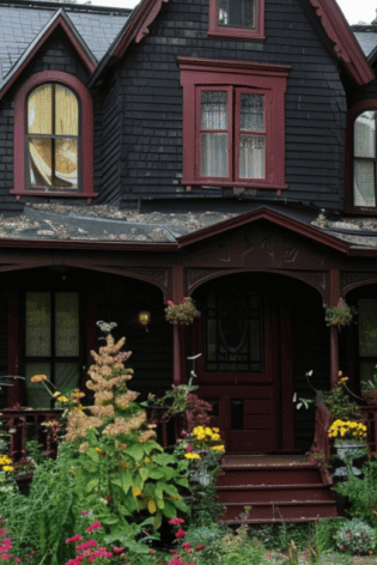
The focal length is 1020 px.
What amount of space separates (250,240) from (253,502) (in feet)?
10.7

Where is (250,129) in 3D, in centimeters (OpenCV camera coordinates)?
(93, -227, 1528)

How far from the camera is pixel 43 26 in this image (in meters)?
16.5

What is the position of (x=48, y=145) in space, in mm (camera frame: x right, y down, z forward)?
(-2117, -2070, 15465)

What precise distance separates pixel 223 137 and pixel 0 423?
19.2 ft

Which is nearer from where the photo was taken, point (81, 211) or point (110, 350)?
point (110, 350)

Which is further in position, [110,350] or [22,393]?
[22,393]

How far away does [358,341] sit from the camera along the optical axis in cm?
1572

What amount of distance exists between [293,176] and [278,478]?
4784 millimetres

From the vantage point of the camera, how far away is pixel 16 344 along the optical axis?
14.4 meters

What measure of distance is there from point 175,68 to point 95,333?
4065mm

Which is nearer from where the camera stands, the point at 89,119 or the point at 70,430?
the point at 70,430

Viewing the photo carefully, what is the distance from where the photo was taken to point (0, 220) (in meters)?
13.7

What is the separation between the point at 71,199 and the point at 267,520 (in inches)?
233

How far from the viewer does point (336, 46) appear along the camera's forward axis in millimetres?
15609

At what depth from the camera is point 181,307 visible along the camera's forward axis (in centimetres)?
1263

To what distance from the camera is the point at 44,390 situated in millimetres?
14397

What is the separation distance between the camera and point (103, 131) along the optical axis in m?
15.5

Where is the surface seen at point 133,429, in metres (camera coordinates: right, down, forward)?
(-0.54, 1.44, 10.01)

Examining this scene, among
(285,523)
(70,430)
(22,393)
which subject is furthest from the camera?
(22,393)

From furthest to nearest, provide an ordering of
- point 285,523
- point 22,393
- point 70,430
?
point 22,393 → point 285,523 → point 70,430

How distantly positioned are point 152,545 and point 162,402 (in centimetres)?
183

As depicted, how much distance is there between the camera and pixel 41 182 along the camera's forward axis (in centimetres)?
1540
